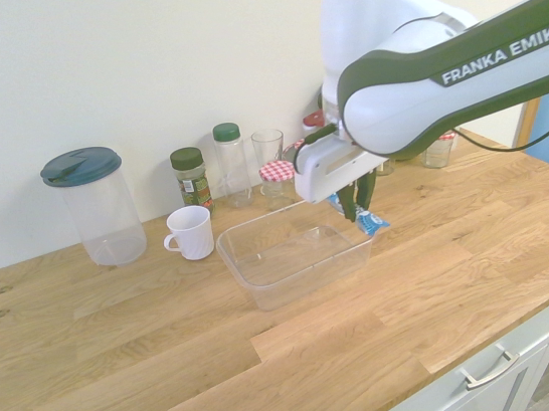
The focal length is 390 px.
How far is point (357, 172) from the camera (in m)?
0.550
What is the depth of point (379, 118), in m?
0.332
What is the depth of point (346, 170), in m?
0.532
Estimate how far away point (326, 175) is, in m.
0.511
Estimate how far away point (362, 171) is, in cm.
55.7
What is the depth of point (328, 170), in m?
0.512
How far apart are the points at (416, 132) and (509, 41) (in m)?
0.092
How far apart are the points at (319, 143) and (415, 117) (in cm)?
18.5
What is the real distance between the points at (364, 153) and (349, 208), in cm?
11.6
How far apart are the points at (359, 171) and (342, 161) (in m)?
0.043
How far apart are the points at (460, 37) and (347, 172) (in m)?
0.266
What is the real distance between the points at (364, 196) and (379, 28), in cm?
27.0
